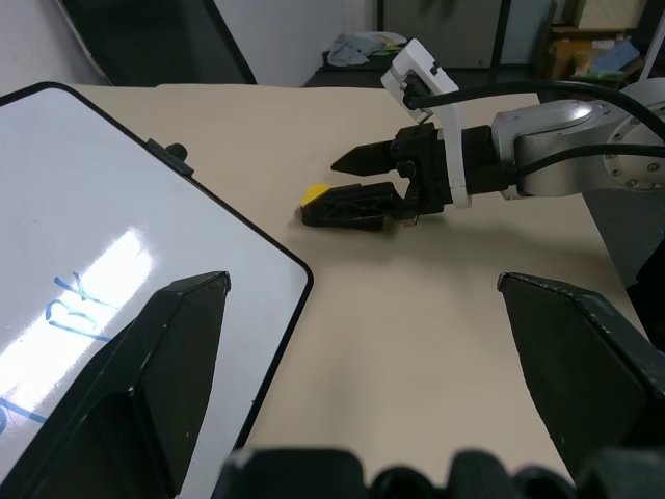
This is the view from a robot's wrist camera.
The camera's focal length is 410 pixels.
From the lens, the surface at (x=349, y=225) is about 341 mm away.
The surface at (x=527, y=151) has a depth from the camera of 273 mm.
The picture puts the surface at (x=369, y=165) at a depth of 345 mm.
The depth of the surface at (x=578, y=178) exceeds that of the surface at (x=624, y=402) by 207 mm.
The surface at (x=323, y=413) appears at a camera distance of 228 mm.
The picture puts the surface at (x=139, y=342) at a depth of 64 mm.
